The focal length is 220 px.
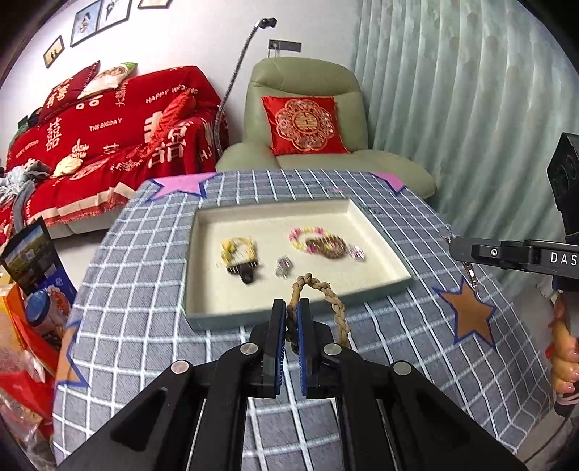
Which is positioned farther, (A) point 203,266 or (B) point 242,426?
(A) point 203,266

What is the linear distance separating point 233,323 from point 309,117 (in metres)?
1.10

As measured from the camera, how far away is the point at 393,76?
37.38 inches

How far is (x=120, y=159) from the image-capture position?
84.9cm

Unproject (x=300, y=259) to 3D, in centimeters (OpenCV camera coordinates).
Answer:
(1.2, 1.6, 32.1)

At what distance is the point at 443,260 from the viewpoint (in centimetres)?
35.5

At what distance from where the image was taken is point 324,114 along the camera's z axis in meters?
1.04

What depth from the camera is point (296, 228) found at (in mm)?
379

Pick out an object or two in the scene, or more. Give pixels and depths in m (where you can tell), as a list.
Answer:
- tray [203, 319]: 0.207 m
- braided bracelet [327, 294]
- beaded bracelets [318, 240]
- dark clip [246, 271]: 0.277 m

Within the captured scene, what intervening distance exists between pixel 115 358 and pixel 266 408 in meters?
0.18

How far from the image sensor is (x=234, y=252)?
32.0 centimetres

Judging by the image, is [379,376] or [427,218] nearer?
[379,376]

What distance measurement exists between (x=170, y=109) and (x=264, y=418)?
3.983ft

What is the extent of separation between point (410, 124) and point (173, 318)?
52.22 inches

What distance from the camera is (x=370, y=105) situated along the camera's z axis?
123.6 cm

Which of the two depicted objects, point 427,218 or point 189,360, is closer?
point 189,360

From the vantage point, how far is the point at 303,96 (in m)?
1.07

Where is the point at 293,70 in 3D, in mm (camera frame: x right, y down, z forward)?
(9, -1057, 1028)
